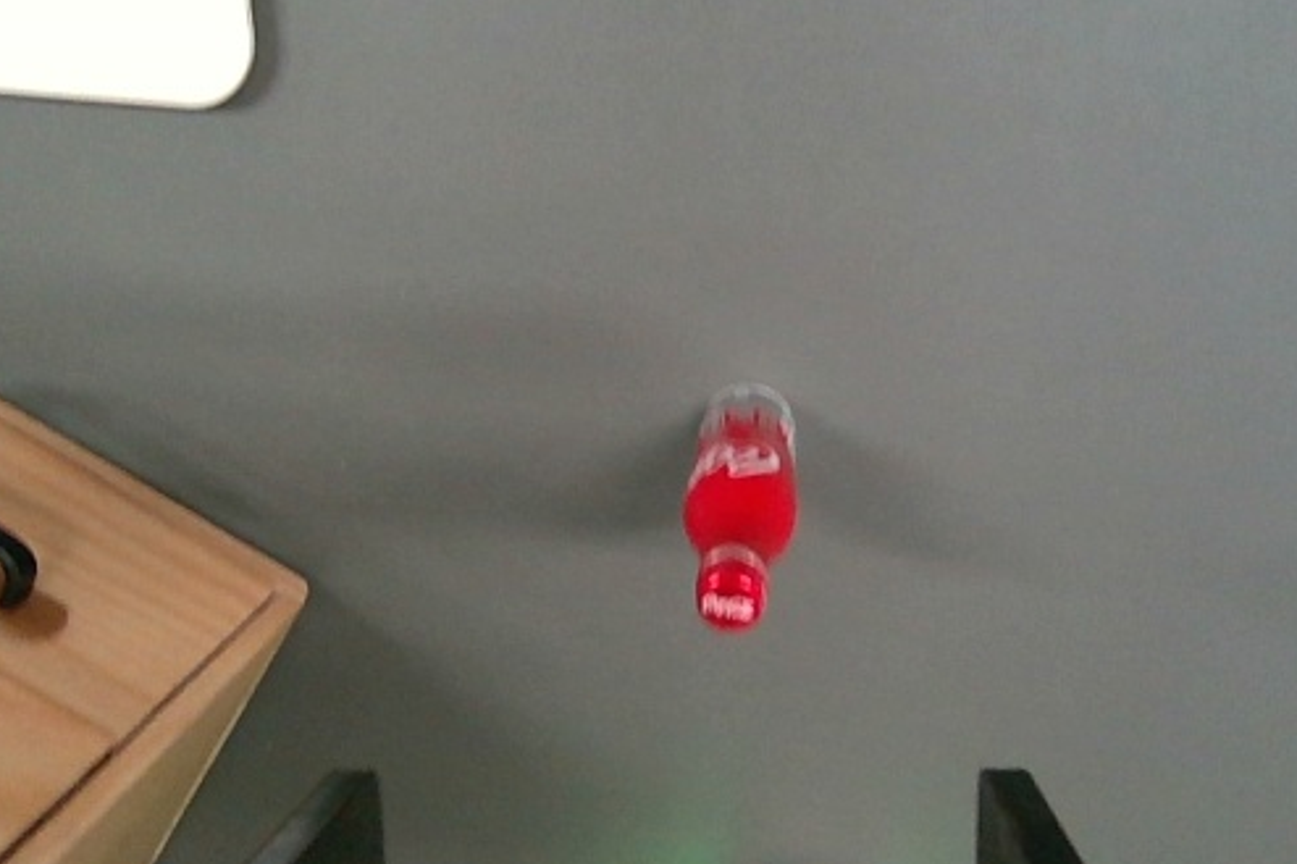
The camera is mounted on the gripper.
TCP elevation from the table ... 40.2 centimeters
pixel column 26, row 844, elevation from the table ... 23.1 centimeters
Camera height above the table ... 52.5 centimeters
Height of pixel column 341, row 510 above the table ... 0.0 centimeters
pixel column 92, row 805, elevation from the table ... 20.2 centimeters
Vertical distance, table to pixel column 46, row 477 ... 4.0 centimeters
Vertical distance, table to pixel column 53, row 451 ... 1.7 centimeters
